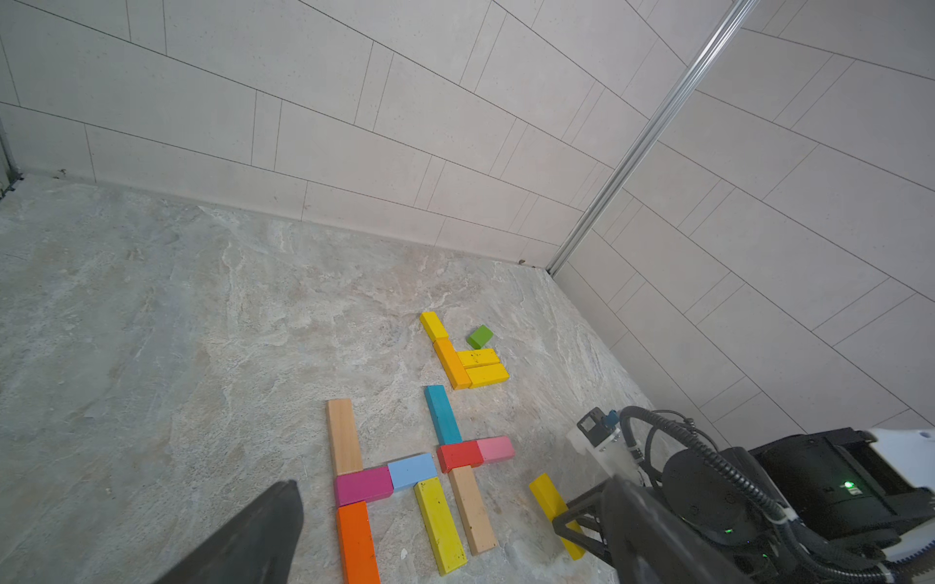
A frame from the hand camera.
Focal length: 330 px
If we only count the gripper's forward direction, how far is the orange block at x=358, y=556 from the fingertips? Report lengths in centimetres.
about 11.0 cm
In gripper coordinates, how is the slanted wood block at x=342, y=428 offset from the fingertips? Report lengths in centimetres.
12.9 cm to the left, 20.1 cm down and 21.6 cm forward
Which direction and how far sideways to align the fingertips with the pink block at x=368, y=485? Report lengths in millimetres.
92 mm to the left
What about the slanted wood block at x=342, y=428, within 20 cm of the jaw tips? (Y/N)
N
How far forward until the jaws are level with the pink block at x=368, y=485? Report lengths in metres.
about 0.170 m
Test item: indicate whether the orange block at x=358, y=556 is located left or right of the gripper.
left
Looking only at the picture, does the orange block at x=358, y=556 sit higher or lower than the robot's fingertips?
lower
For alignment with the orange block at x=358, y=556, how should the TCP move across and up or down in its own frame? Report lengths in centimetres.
8.9 cm to the left and 24.3 cm down
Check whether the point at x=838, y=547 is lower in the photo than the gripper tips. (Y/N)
Y
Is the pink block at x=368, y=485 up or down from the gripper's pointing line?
down
